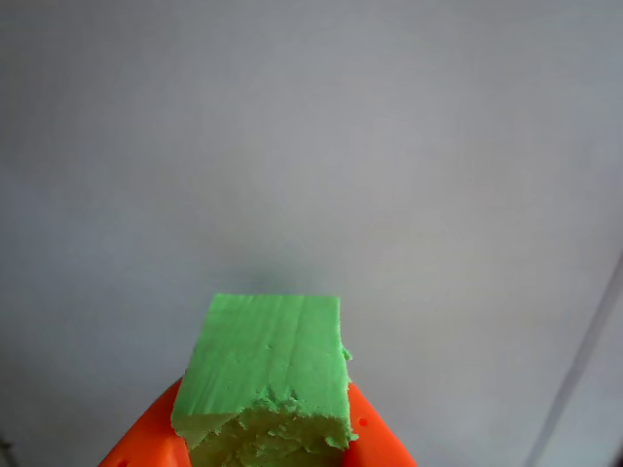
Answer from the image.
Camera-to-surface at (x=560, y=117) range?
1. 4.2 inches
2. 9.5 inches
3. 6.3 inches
1.
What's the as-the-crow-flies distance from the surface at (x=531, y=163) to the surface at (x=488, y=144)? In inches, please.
0.7 inches
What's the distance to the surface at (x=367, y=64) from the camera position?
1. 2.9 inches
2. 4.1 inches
2.
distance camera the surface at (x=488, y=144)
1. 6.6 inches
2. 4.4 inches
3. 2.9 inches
2.
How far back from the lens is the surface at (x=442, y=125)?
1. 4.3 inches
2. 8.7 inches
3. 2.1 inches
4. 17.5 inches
1.
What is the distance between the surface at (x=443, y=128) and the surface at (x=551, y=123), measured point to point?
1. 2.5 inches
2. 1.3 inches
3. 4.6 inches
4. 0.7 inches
2.
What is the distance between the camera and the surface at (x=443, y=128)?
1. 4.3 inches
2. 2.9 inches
1.
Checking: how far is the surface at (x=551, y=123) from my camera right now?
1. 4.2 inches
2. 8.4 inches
1.
